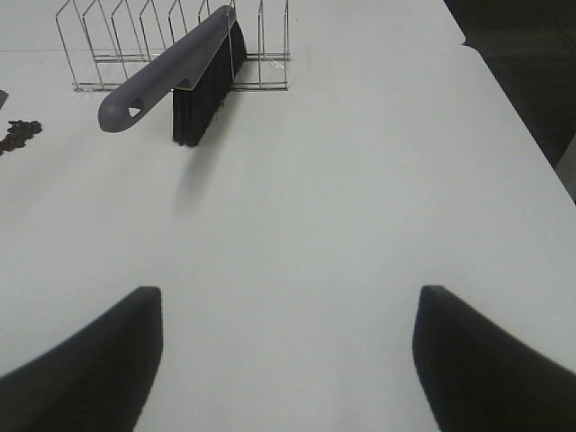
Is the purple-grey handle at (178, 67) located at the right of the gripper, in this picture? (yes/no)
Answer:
no
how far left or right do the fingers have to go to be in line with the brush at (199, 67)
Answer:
Maybe 3.6 inches left.
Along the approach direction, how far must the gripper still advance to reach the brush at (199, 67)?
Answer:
Approximately 16.9 inches.
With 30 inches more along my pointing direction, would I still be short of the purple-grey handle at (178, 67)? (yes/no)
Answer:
no
